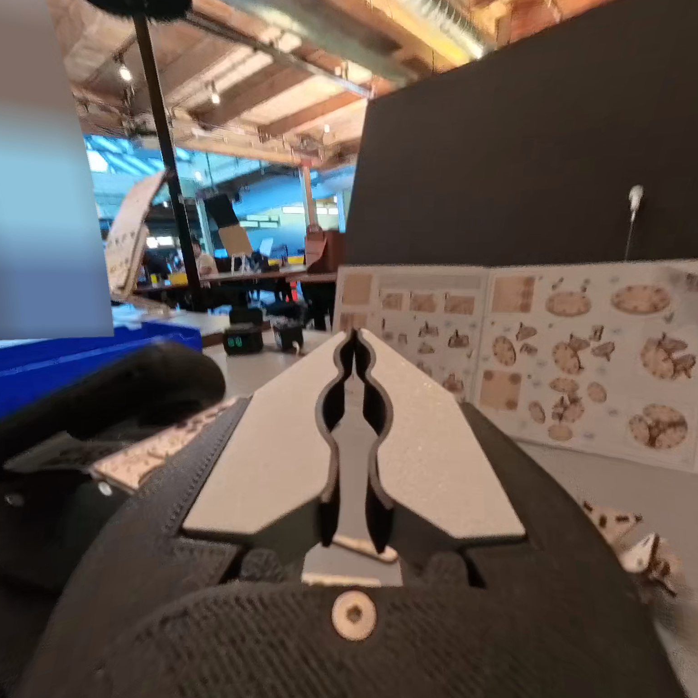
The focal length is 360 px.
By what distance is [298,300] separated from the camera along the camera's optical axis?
3248 millimetres

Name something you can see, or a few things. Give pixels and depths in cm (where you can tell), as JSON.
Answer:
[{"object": "blue bin", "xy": [16, 381], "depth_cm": 37.9}, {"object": "small wooden assembly", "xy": [637, 543]}, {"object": "propped instruction sheet", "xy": [534, 353], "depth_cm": 34.6}]

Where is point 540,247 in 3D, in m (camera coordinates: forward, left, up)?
(0.374, -0.198, 0.103)

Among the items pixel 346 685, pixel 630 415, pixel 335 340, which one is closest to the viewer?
pixel 346 685

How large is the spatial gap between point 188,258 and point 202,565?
182.7cm

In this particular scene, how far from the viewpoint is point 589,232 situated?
350mm

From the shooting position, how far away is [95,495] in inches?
6.71

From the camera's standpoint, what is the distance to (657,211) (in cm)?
32.2

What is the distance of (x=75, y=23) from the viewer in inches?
150.02

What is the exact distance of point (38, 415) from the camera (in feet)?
0.470

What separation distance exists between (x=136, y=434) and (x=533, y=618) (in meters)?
0.162

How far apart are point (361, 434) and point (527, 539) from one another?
1.097ft

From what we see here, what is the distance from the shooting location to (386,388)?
100 mm

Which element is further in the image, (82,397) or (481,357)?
(481,357)

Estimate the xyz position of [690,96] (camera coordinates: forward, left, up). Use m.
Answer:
(0.319, -0.297, 0.218)

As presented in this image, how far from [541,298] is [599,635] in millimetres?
346

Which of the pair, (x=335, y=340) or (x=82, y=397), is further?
(x=82, y=397)

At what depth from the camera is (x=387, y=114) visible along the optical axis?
51.7 cm
